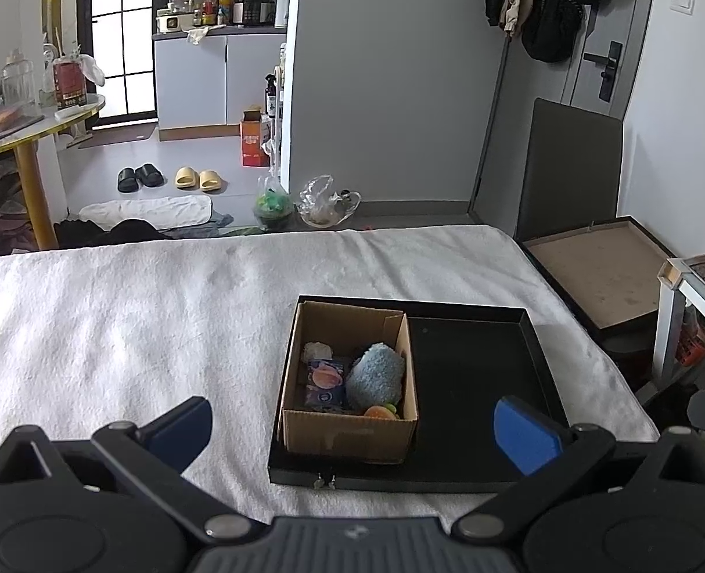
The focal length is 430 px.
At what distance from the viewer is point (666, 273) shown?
54.1 cm

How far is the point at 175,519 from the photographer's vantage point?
60 millimetres

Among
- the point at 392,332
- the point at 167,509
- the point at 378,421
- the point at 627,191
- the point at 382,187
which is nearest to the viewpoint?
the point at 167,509

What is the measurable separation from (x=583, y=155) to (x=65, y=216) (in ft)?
6.66

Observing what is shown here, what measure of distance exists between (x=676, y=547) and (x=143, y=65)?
3.32 m

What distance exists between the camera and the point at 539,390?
1.946 ft

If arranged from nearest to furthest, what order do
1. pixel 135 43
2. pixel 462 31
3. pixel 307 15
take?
pixel 307 15
pixel 462 31
pixel 135 43

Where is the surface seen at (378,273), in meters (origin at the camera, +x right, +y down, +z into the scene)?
(0.048, -0.025, 0.809)

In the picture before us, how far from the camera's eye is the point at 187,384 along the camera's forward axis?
55.1cm

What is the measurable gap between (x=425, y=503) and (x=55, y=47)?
3.32m

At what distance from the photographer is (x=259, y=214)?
65.08 inches

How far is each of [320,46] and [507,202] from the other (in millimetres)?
979

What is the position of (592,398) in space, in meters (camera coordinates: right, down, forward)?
(0.367, 0.169, 0.570)

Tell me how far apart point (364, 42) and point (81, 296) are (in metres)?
1.31

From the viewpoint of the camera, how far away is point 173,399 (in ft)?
1.73

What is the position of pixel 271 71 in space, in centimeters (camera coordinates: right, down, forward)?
(-49.5, -131.9, 237.9)

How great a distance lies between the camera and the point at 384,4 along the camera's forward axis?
1.35m

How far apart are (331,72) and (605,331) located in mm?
1303

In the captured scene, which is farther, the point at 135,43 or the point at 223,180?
the point at 135,43

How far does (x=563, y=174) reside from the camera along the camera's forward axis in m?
0.97

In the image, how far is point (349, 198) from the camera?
172.9 centimetres

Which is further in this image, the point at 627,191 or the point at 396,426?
the point at 627,191

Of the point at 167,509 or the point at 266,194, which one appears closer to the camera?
the point at 167,509
